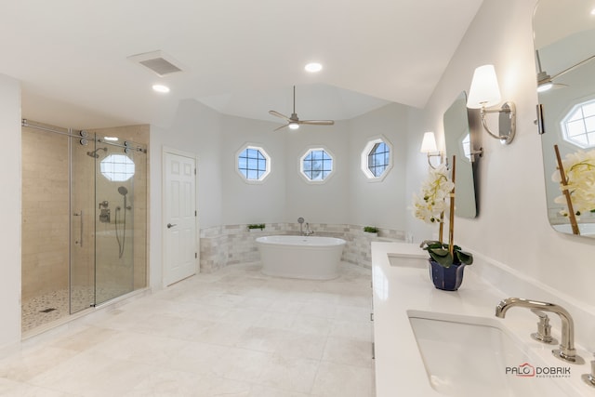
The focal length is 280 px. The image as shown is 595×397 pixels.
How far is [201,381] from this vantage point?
6.70 ft

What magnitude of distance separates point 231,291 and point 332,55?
3.35 metres

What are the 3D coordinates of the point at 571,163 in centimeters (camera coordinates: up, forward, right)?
(10, 79, 78)

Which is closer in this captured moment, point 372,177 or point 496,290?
point 496,290

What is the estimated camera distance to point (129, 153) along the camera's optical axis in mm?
3807

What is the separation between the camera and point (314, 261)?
4719 millimetres

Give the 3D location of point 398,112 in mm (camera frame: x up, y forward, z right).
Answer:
(1517, 4859, 1770)

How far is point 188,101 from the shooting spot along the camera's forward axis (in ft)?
15.4

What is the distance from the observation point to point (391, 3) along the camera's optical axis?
1.63 metres

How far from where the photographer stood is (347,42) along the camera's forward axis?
6.68 ft

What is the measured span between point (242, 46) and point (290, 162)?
422 centimetres

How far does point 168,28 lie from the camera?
74.1 inches

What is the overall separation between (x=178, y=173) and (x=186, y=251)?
1321 mm

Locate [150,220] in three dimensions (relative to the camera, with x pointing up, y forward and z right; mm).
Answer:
(-321, 3980, -2118)

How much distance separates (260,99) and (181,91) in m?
2.65

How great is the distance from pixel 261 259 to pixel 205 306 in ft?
5.50

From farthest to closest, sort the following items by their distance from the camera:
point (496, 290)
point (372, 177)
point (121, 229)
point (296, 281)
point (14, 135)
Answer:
point (372, 177) → point (296, 281) → point (121, 229) → point (14, 135) → point (496, 290)

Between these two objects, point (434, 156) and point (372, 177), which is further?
point (372, 177)

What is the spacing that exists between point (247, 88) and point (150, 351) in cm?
268

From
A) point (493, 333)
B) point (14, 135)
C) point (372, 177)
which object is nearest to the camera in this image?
point (493, 333)

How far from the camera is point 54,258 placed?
415 centimetres

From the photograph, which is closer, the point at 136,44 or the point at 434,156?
the point at 136,44

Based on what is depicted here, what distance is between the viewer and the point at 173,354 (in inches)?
94.4
